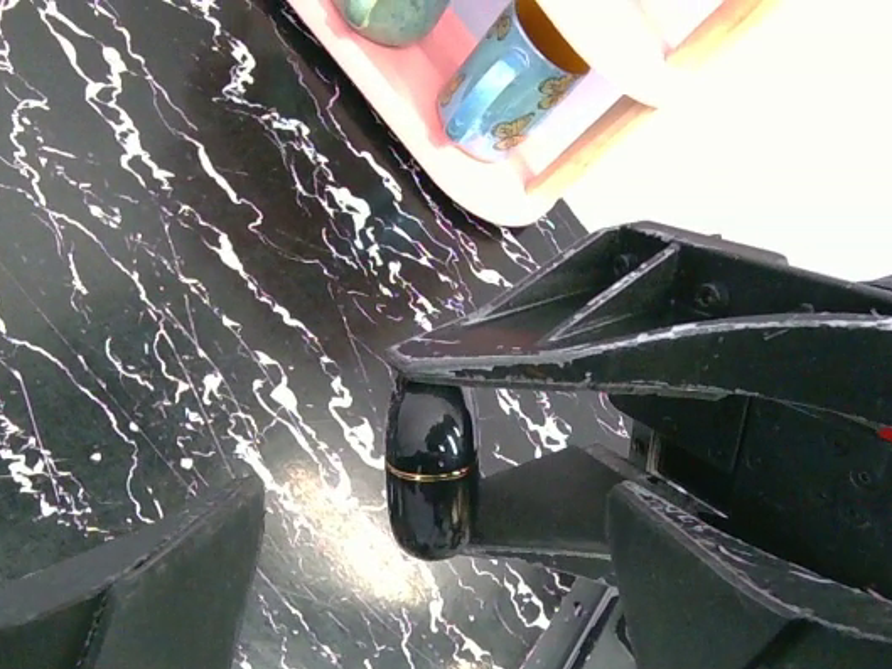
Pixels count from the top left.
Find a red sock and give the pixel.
There isn't a red sock in this view.
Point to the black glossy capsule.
[429, 481]
